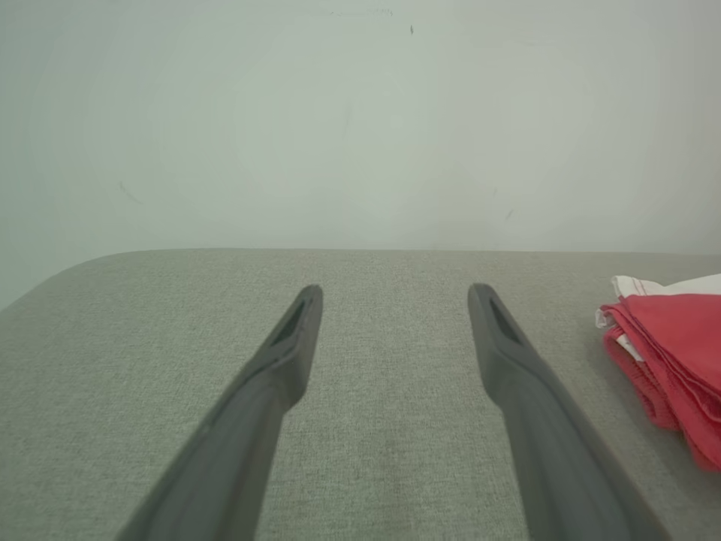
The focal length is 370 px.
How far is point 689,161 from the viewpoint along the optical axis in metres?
0.551

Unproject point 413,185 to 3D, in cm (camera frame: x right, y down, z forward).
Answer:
(8.3, -13.1, 56.5)

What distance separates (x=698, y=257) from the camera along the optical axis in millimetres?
442

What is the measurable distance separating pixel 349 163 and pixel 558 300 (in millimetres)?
354

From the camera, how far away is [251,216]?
581 mm

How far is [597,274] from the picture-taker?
0.380m

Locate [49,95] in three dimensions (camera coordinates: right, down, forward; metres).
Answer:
(-0.412, -0.233, 0.505)

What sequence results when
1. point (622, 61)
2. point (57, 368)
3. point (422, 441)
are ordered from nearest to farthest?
1. point (422, 441)
2. point (57, 368)
3. point (622, 61)

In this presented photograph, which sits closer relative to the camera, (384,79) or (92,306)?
(92,306)

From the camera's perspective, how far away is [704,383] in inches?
6.95

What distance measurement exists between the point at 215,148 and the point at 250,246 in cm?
15.2

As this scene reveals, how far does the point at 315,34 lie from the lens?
1.573 feet

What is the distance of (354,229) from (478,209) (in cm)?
20.4

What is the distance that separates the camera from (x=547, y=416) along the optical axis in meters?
0.065

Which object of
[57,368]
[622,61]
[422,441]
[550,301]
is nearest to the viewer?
[422,441]

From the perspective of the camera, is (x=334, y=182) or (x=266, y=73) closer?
(x=266, y=73)

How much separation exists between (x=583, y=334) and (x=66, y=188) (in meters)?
0.693

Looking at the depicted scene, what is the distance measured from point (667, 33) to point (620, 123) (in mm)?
128

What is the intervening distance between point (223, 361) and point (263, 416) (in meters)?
0.206

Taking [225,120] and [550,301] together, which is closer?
[550,301]

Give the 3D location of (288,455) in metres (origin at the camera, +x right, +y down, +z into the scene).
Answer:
(-0.040, 0.102, 0.199)

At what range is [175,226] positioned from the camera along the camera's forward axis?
58.5cm

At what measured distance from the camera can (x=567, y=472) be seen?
56mm
